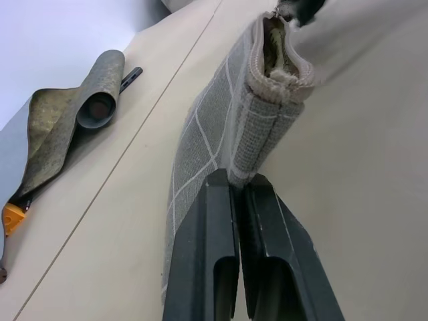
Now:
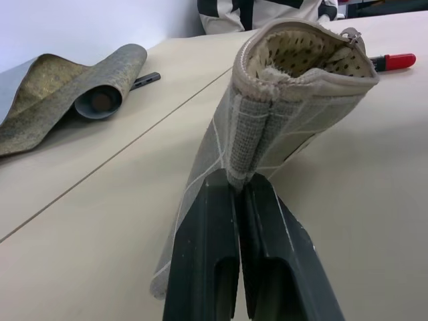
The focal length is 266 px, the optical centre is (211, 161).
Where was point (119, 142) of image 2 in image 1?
[126, 137]
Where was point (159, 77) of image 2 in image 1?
[141, 71]
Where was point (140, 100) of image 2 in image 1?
[131, 97]
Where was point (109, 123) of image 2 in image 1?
[111, 127]
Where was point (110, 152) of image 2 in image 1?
[121, 149]
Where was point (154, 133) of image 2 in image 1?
[153, 117]
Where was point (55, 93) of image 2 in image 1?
[59, 121]
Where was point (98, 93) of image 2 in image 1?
[93, 102]
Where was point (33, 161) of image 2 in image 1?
[63, 182]
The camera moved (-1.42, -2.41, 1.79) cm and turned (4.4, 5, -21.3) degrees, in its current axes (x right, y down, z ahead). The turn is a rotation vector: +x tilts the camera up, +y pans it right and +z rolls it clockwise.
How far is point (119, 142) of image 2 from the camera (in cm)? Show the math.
Same point in image 1: (126, 137)
Lens distortion: small
Corrected for the turn = (126, 137) rotated by (-4.4, -5, 21.3) degrees = (112, 122)
Disparity in y = 122 - 142 = -20 px
Pixels from centre = 122 - 161 = -39 px
Depth = (focal length * move down - pixels from centre * move ahead) / disparity = (266 * (-2.41) - (-39) * 1.79) / (-20) = (-641.06 - (-69.81)) / (-20) = -571.25 / (-20) = 28.6 cm
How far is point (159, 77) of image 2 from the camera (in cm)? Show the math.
Same point in image 1: (141, 71)
Lens distortion: small
Corrected for the turn = (141, 71) rotated by (-4.4, -5, 21.3) degrees = (152, 68)
Disparity in y = 68 - 77 = -9 px, too small to triangulate
Estimated depth ~ 44.3 cm
